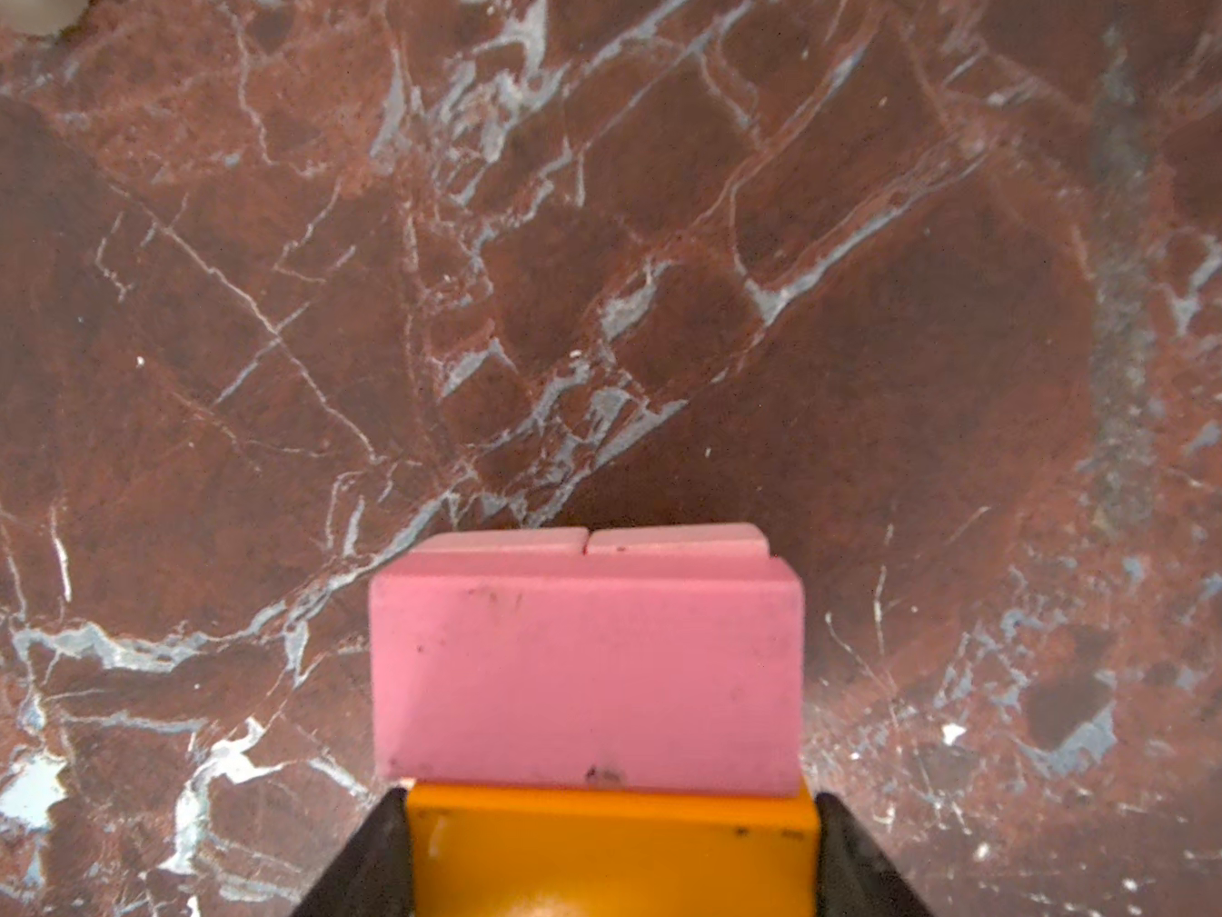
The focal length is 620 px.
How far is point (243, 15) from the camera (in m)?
0.125
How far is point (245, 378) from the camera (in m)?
0.132
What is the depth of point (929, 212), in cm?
11.8
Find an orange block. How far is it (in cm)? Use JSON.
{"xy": [612, 892], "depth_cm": 8.4}
